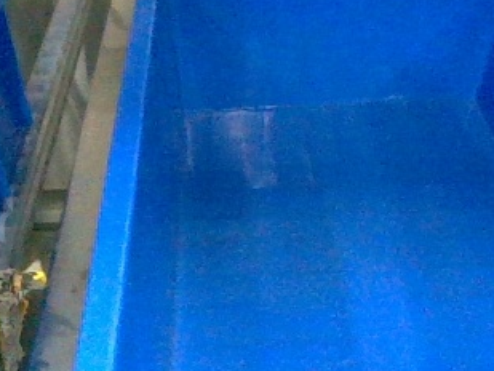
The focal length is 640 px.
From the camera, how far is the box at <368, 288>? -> About 20.4 inches
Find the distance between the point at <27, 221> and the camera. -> About 22.0 inches
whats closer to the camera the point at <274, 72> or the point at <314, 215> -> The point at <314, 215>
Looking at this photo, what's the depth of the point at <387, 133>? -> About 26.4 inches
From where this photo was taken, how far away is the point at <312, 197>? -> About 23.6 inches
